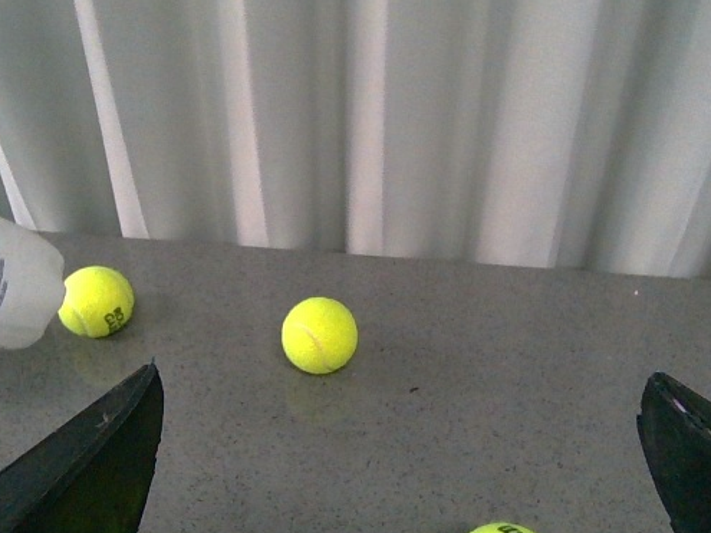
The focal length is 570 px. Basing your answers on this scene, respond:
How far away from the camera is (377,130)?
24.34 inches

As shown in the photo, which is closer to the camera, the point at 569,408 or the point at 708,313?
the point at 569,408

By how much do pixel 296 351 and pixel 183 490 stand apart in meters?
0.14

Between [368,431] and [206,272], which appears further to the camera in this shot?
[206,272]

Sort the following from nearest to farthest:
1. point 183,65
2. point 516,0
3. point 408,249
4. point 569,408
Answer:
point 569,408, point 516,0, point 183,65, point 408,249

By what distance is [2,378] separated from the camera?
1.671ft

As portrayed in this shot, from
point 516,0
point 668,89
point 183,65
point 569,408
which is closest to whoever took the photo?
point 569,408

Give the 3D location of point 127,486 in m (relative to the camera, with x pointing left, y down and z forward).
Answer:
(0.034, 0.033, 0.085)

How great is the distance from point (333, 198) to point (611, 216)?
33.1 cm

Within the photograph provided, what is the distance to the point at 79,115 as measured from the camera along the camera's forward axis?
68.4cm

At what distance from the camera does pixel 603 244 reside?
70.0cm

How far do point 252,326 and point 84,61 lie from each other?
1.209ft

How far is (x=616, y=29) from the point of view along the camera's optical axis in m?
0.56

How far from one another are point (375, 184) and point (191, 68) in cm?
24.7

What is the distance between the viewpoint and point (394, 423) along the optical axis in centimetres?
47.1

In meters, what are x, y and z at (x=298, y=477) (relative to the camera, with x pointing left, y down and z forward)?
(0.043, 0.156, 0.424)

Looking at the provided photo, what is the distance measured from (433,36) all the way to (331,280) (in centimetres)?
28.3

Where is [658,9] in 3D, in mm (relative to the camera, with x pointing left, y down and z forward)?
(-296, -251, 555)

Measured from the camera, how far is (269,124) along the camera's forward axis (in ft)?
2.08

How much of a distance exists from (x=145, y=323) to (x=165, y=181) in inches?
8.06

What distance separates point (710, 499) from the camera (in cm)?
8.4

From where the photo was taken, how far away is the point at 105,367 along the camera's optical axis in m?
0.53

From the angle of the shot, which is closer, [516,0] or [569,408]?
[569,408]
